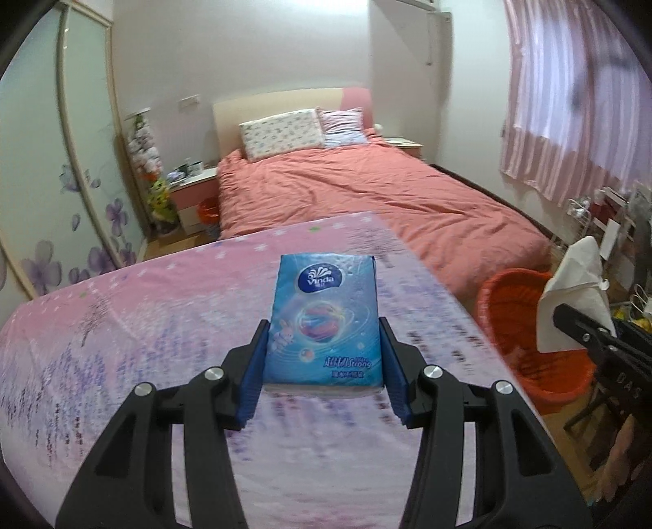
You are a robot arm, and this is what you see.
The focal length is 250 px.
Q: How far is the surface at (297, 200) located from the surface at (212, 85)?
A: 1.501m
Q: What's the additional depth of the surface at (401, 180) compared with the surface at (382, 310)?
A: 1.064m
Q: Give the depth of the surface at (369, 363) relative to the camera.
A: 0.092m
Q: How far back from the surface at (454, 231) is the surface at (297, 200) along the optical axis?
A: 0.251m
Q: Is the separation between the surface at (276, 158) and the camera under 3m?
A: yes
Q: Please tell me the depth of the surface at (212, 85) as seen from the camera.
A: 1.537m
